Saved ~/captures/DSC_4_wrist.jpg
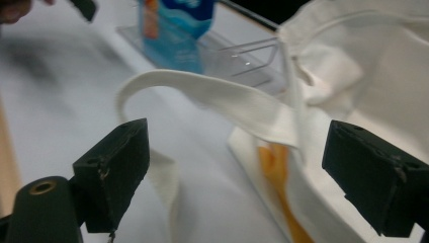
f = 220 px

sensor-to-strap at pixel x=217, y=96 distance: 12.0 centimetres
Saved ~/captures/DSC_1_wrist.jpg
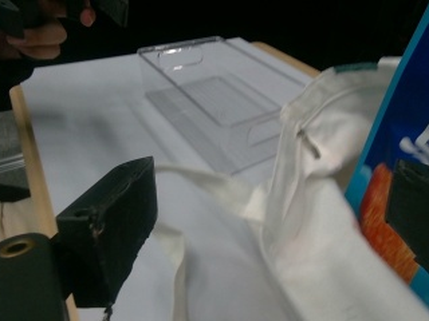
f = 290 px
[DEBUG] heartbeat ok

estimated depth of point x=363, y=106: 28.7 centimetres
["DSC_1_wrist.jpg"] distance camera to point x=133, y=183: 7.8 centimetres
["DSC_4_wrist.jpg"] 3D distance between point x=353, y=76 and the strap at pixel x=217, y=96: 19.8 centimetres
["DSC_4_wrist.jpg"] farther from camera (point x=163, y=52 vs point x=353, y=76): Point x=163, y=52
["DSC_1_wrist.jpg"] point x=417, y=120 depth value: 18.9 centimetres
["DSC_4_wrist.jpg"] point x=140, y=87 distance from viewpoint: 12.8 centimetres
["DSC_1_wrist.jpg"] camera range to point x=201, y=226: 30.5 centimetres
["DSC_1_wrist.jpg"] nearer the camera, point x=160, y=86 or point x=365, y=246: Point x=365, y=246
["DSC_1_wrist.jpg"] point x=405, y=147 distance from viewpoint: 19.9 centimetres
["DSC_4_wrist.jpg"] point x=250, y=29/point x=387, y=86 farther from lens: Point x=250, y=29
